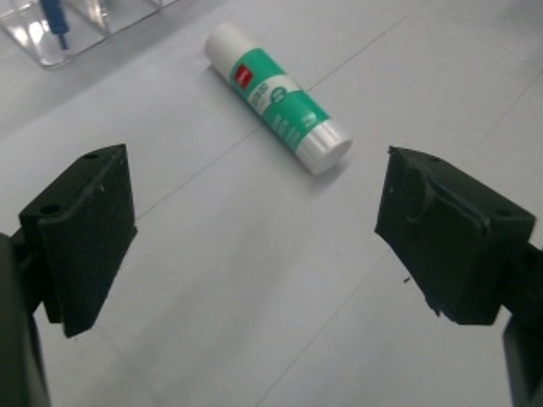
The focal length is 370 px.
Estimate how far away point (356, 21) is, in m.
0.253
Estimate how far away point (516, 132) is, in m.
0.219
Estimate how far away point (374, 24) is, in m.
0.253
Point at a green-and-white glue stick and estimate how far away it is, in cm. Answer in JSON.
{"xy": [311, 134], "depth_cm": 17.6}
